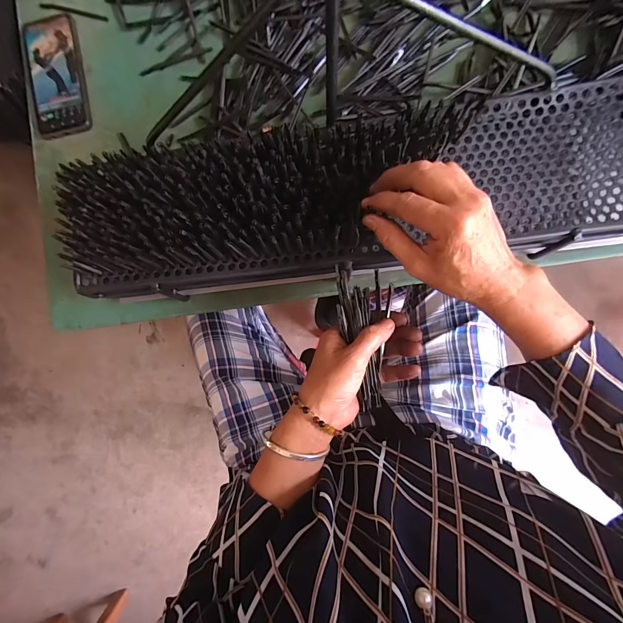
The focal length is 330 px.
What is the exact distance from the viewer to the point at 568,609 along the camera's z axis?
0.574 feet

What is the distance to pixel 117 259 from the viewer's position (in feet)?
1.050

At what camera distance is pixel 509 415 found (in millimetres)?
451

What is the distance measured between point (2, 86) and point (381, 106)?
52.5 cm

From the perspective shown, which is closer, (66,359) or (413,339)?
(413,339)

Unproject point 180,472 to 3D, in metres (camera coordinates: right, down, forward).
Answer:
(-0.444, 0.546, 1.058)

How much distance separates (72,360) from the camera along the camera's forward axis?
1.045 m

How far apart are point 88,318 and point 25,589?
1.527 metres

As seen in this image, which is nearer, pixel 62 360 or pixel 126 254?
pixel 126 254

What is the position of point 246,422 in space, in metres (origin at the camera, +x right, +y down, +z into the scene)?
(-0.096, 0.162, 0.463)

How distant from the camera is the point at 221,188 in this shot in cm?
31.4

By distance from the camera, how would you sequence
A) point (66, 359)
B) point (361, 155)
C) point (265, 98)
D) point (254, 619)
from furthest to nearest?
1. point (66, 359)
2. point (265, 98)
3. point (361, 155)
4. point (254, 619)

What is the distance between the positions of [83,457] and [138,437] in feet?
0.762

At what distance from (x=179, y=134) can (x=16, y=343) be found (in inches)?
47.17

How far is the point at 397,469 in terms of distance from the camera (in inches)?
11.88

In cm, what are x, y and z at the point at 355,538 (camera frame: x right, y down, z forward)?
(3.2, 17.0, 23.7)

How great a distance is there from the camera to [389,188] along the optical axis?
0.892ft

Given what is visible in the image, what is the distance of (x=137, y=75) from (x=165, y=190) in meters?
0.276

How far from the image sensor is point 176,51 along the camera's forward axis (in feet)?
1.525

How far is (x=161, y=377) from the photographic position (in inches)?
41.94

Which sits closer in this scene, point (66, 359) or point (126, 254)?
point (126, 254)

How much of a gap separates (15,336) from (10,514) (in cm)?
65.3

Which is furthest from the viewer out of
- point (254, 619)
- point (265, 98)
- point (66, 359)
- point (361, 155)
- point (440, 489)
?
point (66, 359)
